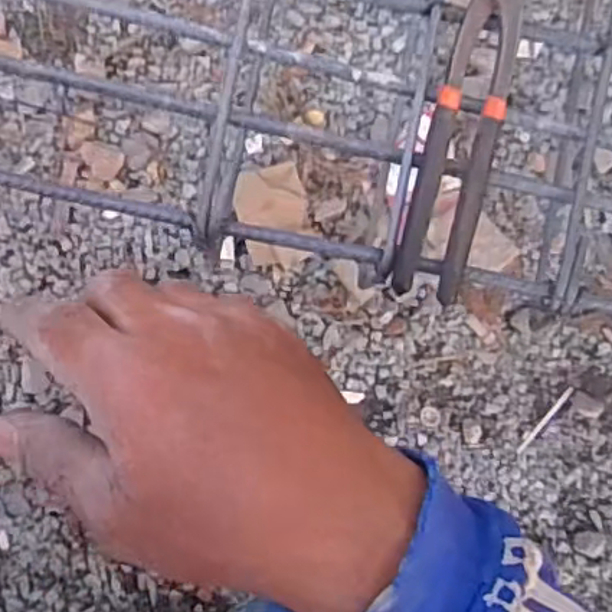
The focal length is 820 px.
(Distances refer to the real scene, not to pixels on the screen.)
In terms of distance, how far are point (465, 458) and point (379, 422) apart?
81mm

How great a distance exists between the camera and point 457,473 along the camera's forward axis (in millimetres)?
696

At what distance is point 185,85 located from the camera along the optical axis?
2.323 ft

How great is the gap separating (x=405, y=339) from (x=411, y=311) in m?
0.024

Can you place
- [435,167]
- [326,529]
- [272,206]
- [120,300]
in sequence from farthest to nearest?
[272,206], [435,167], [120,300], [326,529]

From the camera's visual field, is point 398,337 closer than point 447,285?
No

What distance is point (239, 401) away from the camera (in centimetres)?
23.8

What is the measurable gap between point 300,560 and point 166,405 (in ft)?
0.188

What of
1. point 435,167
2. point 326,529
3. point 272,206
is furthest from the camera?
point 272,206

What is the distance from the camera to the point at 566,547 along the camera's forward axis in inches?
27.18

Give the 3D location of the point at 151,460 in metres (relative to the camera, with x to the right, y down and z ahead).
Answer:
(-0.043, 0.043, 0.231)

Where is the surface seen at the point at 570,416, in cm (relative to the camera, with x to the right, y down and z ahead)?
(23.1, 9.7, 70.2)

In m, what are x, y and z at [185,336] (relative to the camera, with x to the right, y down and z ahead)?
(-0.036, 0.009, 0.247)

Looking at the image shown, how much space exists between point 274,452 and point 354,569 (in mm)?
40

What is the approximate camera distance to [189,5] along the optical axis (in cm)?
71.8

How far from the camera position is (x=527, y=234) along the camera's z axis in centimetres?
70.5

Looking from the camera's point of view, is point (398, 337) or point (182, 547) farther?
point (398, 337)

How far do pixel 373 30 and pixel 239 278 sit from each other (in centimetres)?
23.8

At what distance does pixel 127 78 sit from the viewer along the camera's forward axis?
711 millimetres

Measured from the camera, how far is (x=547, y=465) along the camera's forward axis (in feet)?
2.284

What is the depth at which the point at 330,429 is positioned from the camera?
0.809ft

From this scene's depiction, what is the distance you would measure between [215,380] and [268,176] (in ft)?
1.562

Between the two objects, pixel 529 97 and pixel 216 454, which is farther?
pixel 529 97
